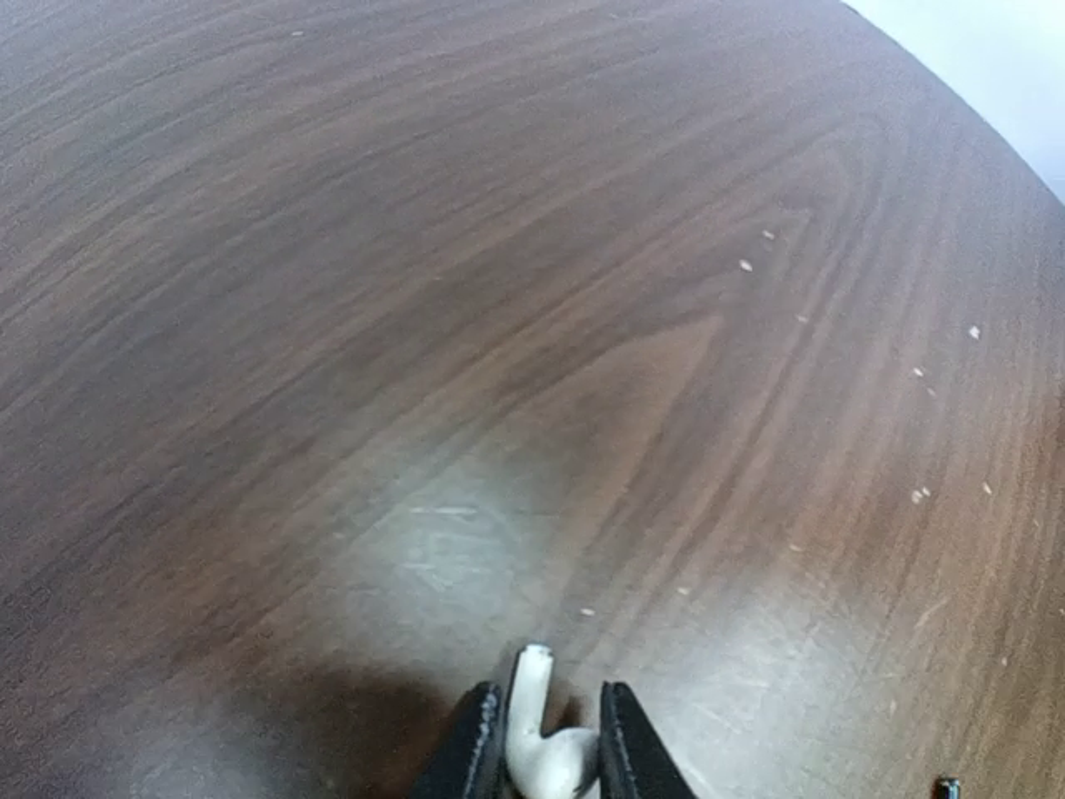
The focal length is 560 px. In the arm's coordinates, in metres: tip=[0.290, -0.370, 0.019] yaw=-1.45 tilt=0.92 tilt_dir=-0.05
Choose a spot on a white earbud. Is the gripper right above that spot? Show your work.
White earbud: at (553, 766)
Where the gripper would land: (547, 705)
Error right in the picture ≈ 0.000 m
Error up in the picture ≈ -0.011 m
Picture right, in the arm's axes = (cos(yaw), sin(yaw)) = (cos(-1.45), sin(-1.45)) = (0.121, -0.993)
Picture up, in the arm's axes = (-sin(yaw), cos(yaw)) = (0.993, 0.121)
Move = error right × picture right + error up × picture up = 0.000 × (0.121, -0.993) + (-0.011) × (0.993, 0.121) = (-0.011, -0.001) m
Goal = tip + move = (0.290, -0.370) + (-0.011, -0.001) = (0.279, -0.371) m
Length of the move = √((-0.011)² + (-0.001)²) = 0.011 m
Lined up (within 0.02 m)? 0.011 < 0.02, so yes
